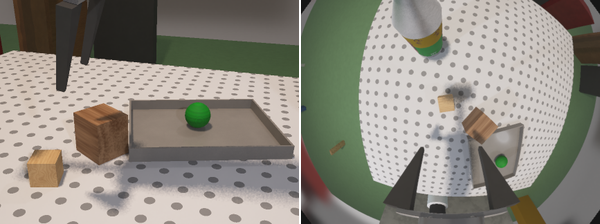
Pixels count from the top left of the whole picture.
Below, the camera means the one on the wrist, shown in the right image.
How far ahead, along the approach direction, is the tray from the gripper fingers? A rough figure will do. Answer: That'd be 106 millimetres.
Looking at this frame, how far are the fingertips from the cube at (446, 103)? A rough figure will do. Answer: Around 108 millimetres, I'd say.
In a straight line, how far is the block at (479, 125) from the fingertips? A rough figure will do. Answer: 95 millimetres, roughly.
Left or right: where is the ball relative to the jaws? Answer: The ball? right.
